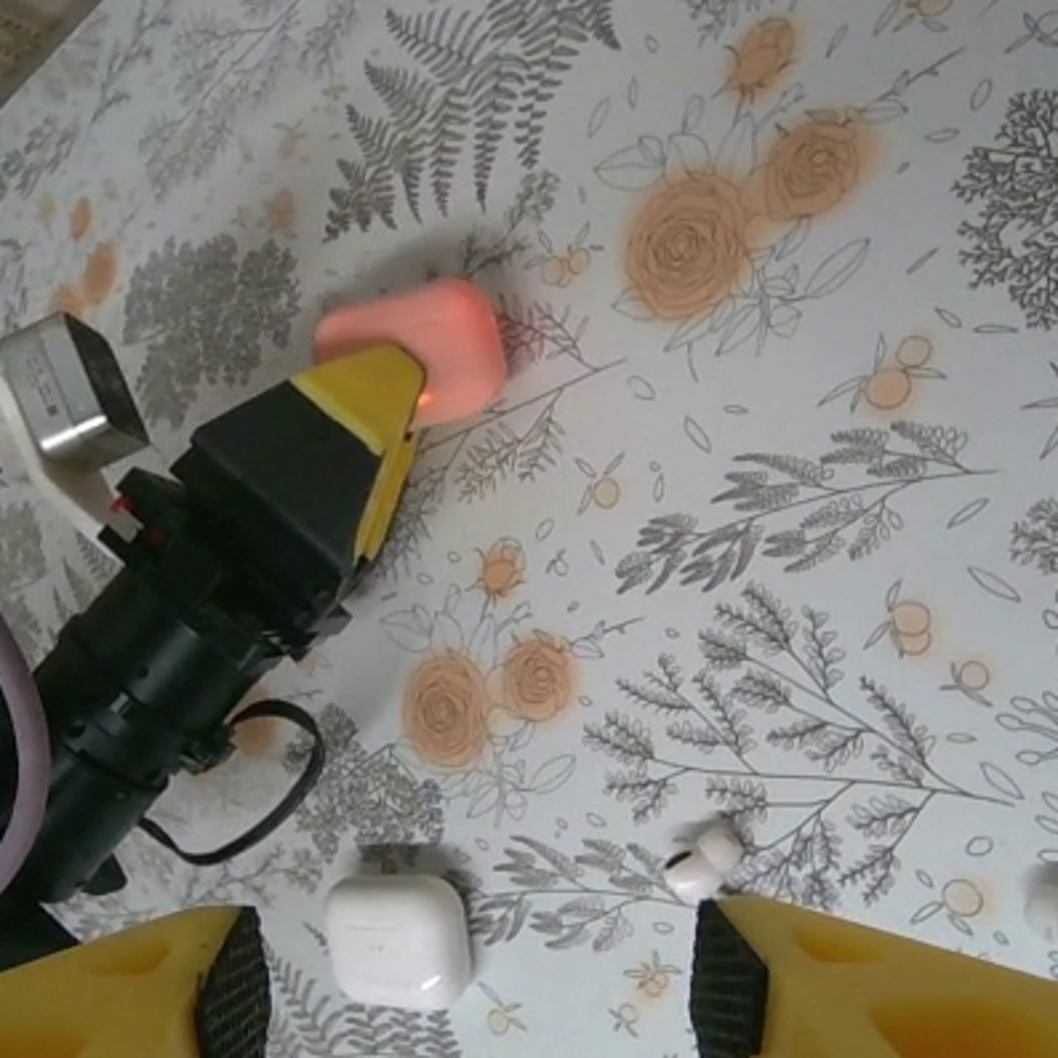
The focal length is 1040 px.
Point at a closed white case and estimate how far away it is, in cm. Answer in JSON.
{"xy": [401, 936], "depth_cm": 34.7}
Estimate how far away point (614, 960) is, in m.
0.32
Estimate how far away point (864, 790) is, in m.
0.27
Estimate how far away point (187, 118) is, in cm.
48.1
